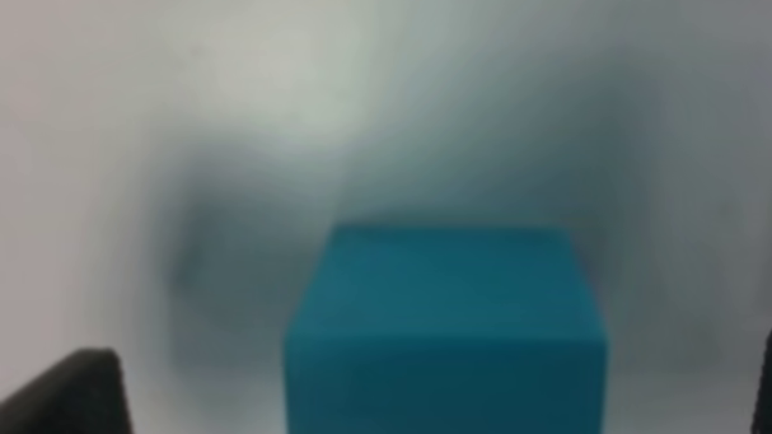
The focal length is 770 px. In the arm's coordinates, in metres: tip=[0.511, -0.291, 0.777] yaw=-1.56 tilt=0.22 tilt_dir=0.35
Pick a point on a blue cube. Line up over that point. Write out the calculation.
Blue cube: at (448, 350)
Where the gripper would land: (425, 376)
Offset right in the picture ≈ 0.002 m
Offset up in the picture ≈ 0.015 m
Picture right, in the arm's axes = (cos(yaw), sin(yaw)) = (cos(-1.56), sin(-1.56)) = (0.011, -1.000)
Picture up, in the arm's axes = (-sin(yaw), cos(yaw)) = (1.000, 0.011)
Move = offset right × picture right + offset up × picture up = 0.002 × (0.011, -1.000) + 0.015 × (1.000, 0.011) = (0.015, -0.002) m
Target = tip + move = (0.511, -0.291) + (0.015, -0.002) = (0.526, -0.293) m
Distance to move = √(0.015² + (-0.002)²) = 0.015 m
Already lined up (within 0.02 m)? 0.015 < 0.02, so yes
